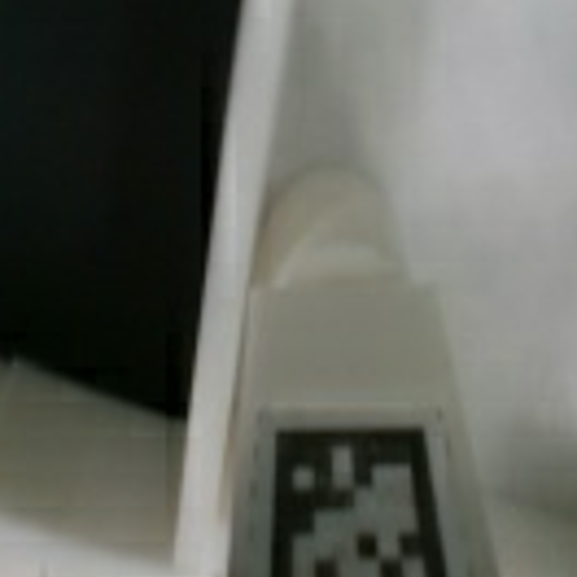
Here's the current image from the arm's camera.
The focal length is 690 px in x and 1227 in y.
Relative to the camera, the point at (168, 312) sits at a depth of 0.145 m.
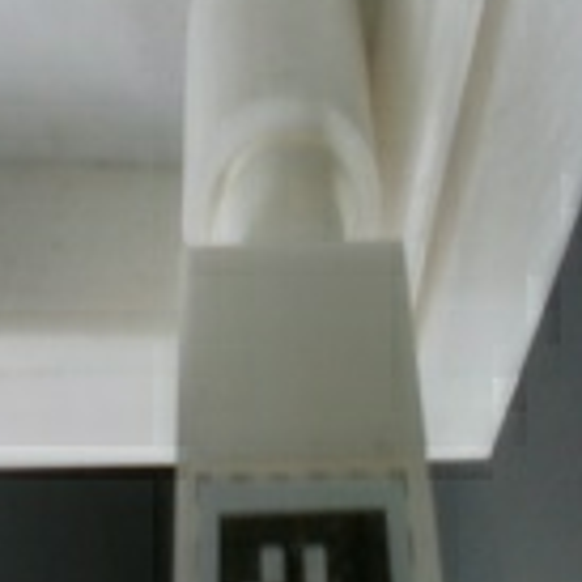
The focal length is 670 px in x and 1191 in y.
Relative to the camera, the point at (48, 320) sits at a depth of 0.123 m.
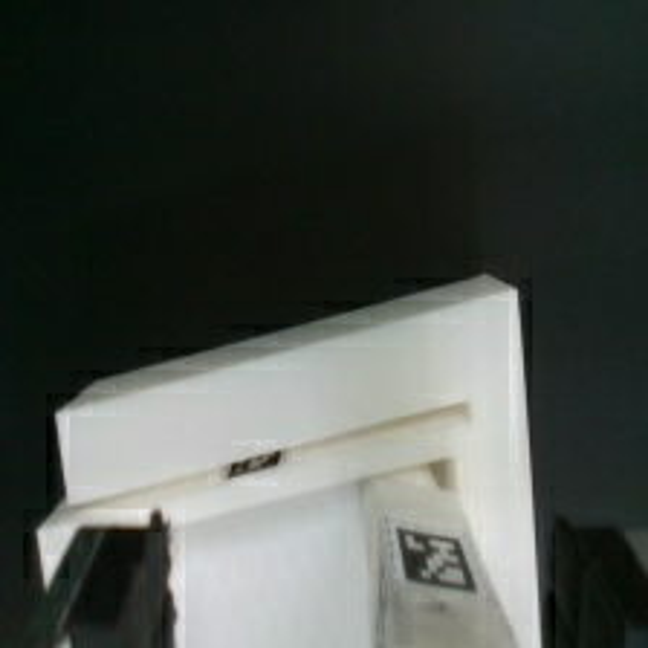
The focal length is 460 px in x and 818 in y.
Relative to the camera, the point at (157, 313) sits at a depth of 0.191 m.
